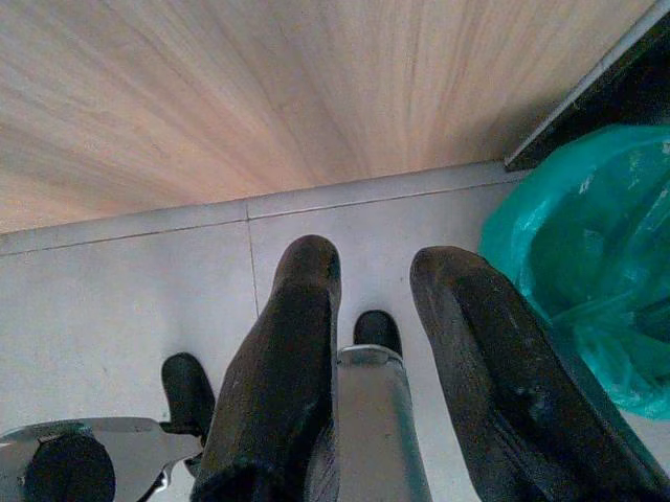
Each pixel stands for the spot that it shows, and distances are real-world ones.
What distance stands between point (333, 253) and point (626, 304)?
20.54 inches

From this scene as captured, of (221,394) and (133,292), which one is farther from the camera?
(133,292)

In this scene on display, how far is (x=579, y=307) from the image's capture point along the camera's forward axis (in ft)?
1.644

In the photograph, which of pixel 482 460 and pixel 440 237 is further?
pixel 440 237

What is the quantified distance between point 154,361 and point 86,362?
12.5 cm

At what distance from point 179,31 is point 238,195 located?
0.402 meters

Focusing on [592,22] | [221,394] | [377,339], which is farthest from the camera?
[377,339]

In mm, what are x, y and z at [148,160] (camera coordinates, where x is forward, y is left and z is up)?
(451, 201, 93)

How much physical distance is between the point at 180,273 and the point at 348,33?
53.3 centimetres

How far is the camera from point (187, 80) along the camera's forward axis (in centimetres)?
30.0

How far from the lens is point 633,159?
1.327 feet

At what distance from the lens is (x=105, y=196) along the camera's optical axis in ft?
1.872

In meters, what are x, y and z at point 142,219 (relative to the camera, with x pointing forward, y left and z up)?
(0.708, 0.324, 0.047)

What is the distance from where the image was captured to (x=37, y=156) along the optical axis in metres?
0.405

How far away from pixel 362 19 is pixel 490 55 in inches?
4.75

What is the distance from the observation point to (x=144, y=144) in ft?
1.335

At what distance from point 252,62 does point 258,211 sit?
0.411m

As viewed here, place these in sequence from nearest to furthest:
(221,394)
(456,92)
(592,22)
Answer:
1. (221,394)
2. (592,22)
3. (456,92)

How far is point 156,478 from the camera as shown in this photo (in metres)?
0.445

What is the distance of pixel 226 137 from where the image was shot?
41.6 cm

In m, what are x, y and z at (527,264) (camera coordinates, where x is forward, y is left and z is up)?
(0.404, -0.186, -0.017)

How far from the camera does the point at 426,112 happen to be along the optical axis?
419 millimetres

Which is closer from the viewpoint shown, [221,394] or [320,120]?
[221,394]
